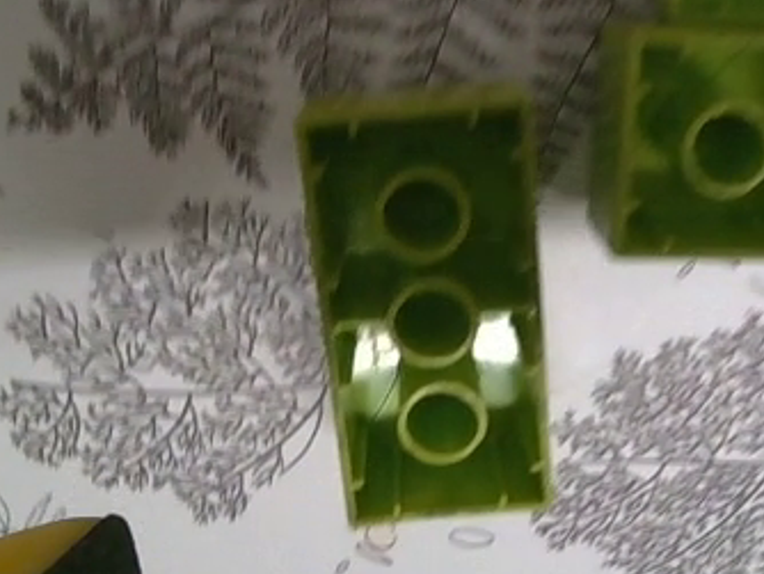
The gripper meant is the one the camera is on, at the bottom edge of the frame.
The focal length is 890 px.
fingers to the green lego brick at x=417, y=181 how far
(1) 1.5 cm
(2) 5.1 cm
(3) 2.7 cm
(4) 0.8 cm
(2) 5.1 cm
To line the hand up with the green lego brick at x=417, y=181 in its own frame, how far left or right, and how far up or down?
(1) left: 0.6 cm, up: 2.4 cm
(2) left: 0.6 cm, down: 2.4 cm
(1) left: 0.6 cm, up: 2.4 cm
